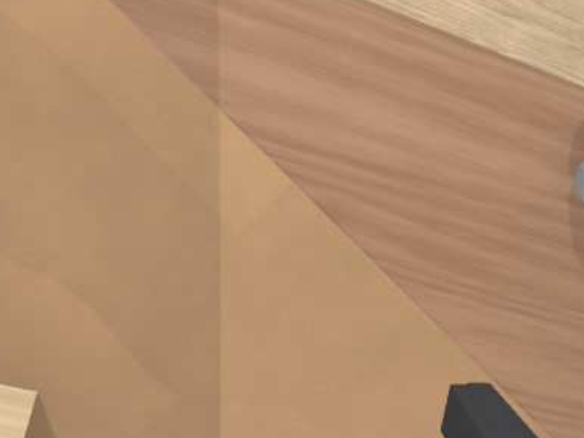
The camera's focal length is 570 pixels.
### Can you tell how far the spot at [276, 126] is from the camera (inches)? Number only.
6.8

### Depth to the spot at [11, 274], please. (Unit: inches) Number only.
6.3

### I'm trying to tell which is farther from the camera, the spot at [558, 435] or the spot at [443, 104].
spot at [558, 435]

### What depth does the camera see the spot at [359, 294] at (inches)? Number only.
7.6

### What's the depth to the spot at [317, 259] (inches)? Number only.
7.3

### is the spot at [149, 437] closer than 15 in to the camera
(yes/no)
Yes

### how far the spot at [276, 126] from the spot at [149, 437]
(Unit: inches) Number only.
4.3

